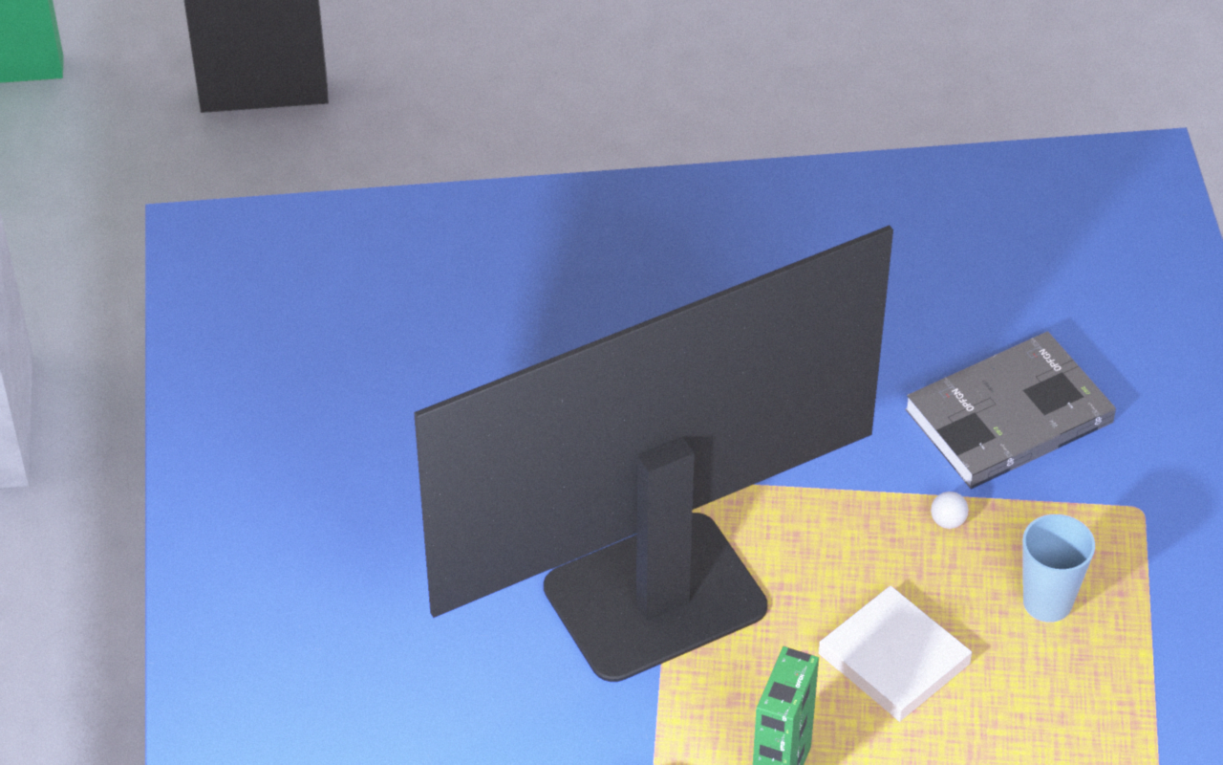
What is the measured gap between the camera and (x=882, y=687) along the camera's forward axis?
3264 mm

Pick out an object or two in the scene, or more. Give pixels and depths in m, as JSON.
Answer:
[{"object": "ball", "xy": [949, 510], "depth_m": 3.406}, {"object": "book", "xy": [1010, 409], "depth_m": 3.519}]

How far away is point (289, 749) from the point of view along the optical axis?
3243 millimetres

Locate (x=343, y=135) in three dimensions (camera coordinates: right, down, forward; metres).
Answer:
(-0.448, -0.413, 4.950)

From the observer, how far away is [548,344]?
11.882ft

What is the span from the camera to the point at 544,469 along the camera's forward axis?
308.7 centimetres

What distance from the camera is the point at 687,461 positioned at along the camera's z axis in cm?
315.5

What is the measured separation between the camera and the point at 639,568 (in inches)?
129.51

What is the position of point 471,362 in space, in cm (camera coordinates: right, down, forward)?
(-17.0, -2.4, 360.3)

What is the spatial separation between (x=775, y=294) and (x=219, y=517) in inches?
30.55

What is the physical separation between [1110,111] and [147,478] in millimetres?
2120

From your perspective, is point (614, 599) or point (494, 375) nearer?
point (614, 599)

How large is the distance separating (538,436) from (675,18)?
86.99 inches

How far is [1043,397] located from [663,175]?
1.965 feet

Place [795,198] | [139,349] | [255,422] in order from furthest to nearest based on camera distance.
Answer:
[139,349]
[795,198]
[255,422]

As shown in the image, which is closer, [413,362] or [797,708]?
[797,708]

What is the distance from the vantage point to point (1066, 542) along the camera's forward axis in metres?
3.331

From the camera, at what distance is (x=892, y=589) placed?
335.0cm
